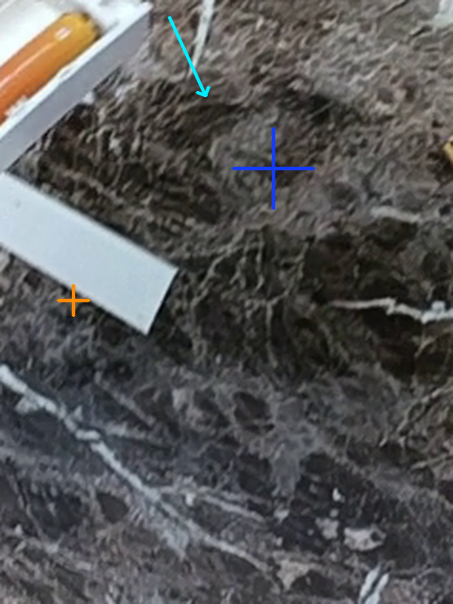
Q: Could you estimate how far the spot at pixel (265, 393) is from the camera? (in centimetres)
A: 24.7 cm or so.
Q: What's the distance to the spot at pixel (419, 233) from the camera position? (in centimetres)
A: The spot at pixel (419, 233) sits about 21.6 cm away.
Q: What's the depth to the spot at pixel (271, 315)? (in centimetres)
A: I'd say 23.9 cm.
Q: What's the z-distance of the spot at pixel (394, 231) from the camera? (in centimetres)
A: The camera is 21.8 cm from the spot at pixel (394, 231).
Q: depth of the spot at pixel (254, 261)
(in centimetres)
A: 23.5 cm.
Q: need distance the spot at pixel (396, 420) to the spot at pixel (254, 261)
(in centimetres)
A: ~7.9 cm
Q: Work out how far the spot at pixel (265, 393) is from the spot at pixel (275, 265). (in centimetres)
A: They're about 4.9 cm apart.
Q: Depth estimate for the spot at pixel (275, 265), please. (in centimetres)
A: 23.3 cm from the camera.
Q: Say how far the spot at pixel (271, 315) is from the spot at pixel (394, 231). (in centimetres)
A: roughly 5.4 cm
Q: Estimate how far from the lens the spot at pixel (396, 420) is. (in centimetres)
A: Roughly 23.5 cm from the viewpoint.
